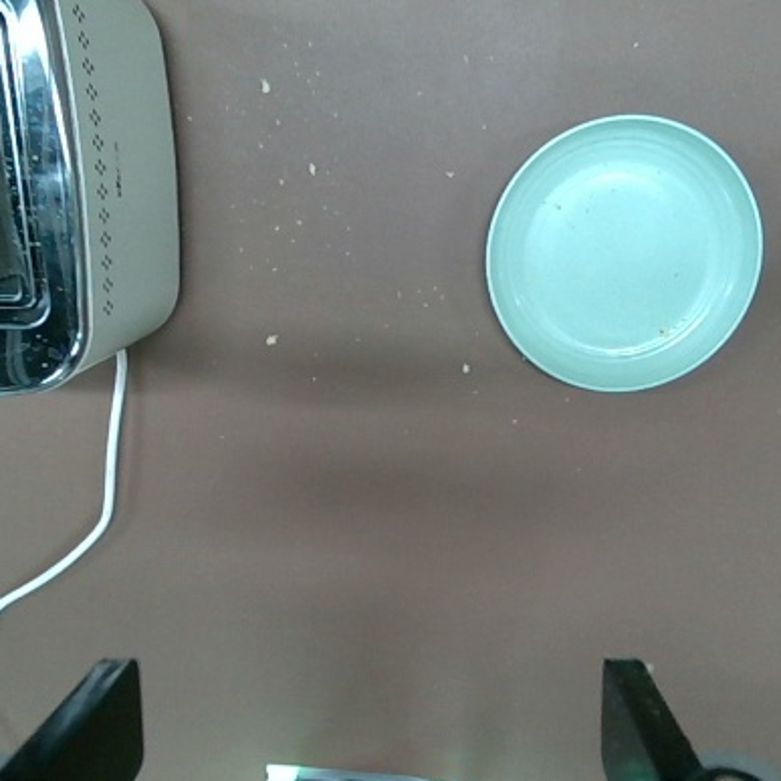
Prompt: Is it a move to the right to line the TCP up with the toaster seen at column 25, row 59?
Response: no

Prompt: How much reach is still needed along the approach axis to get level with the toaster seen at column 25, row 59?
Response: Still 23.8cm.

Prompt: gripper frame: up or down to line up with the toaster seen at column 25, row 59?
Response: Move the gripper up.

